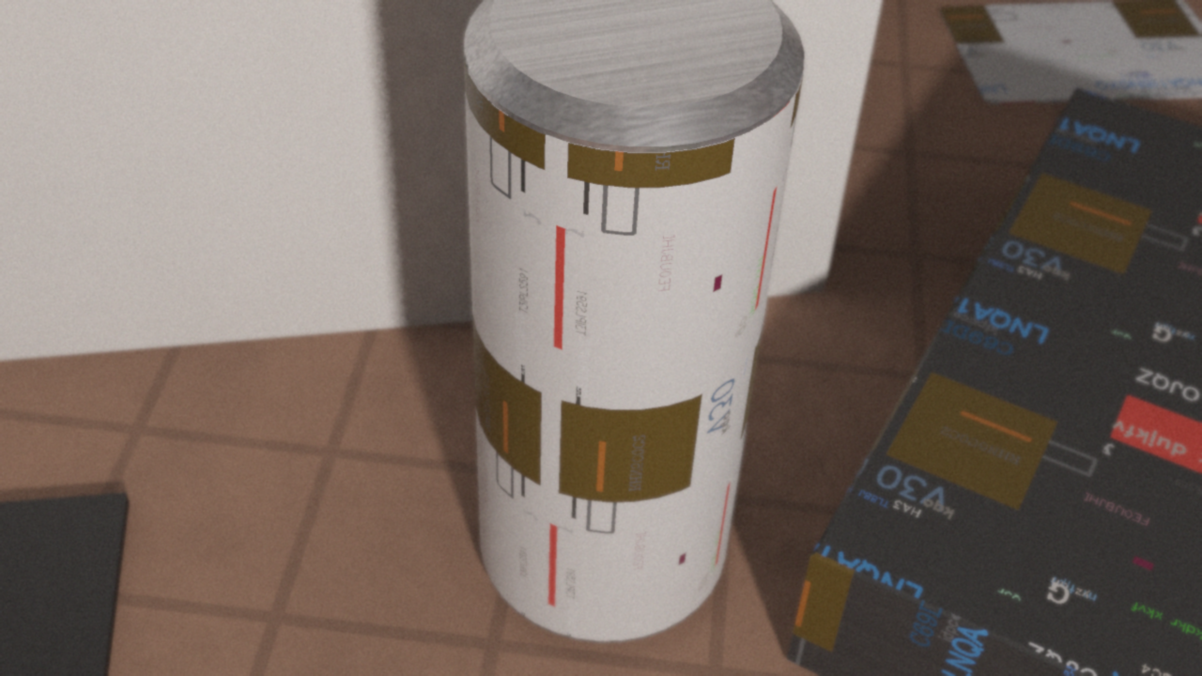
depth gap the spot at (999, 539) vs the can seen at (620, 292)	50 millimeters
camera-to-card seen at (1079, 50) distance	463 millimeters
straight-line distance the can seen at (620, 292) to the card seen at (1079, 50)	294 millimeters
the spot at (219, 346) distance from viewpoint	355 millimeters
the spot at (40, 6) depth value	286 millimeters
front-most of the spot at (307, 454), the spot at (1016, 636)	the spot at (1016, 636)
the spot at (247, 95) distance from viewpoint	308 millimeters
